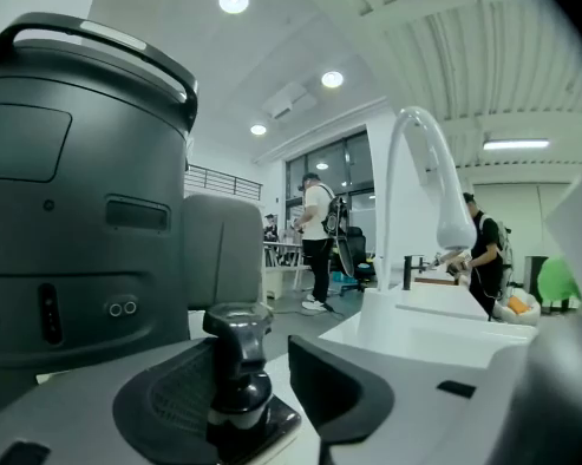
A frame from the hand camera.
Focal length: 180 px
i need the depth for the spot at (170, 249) about 29.1cm
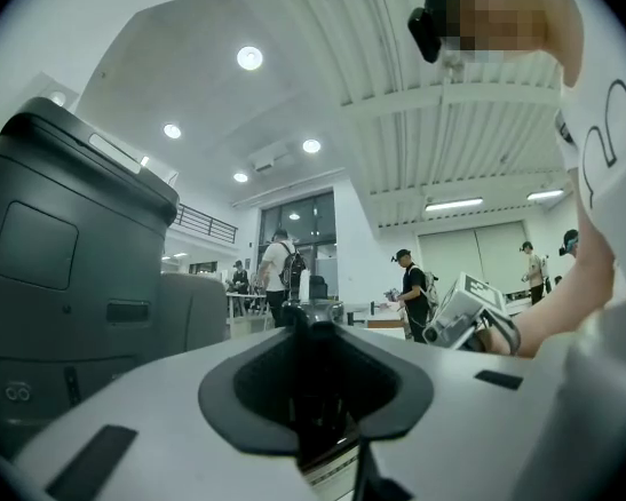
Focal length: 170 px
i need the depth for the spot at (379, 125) about 153.0cm
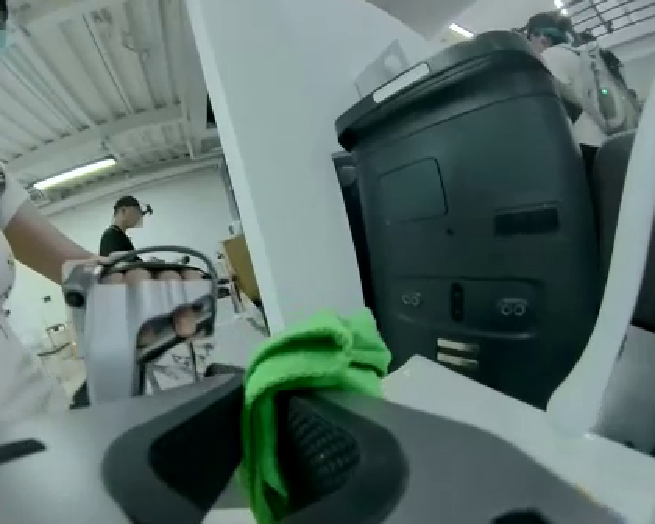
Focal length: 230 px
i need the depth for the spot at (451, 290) about 50.7cm
